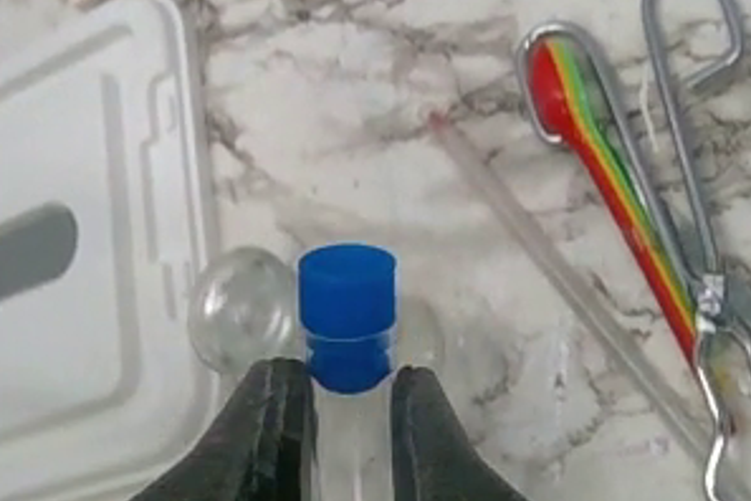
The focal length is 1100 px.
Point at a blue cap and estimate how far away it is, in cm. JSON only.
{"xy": [350, 302], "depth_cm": 13.9}
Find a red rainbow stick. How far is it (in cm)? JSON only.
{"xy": [618, 185], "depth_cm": 35.5}
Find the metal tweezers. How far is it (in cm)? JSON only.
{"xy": [709, 302], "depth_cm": 33.0}
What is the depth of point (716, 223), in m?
0.34
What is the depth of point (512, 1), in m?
0.40
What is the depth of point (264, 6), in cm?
46.3
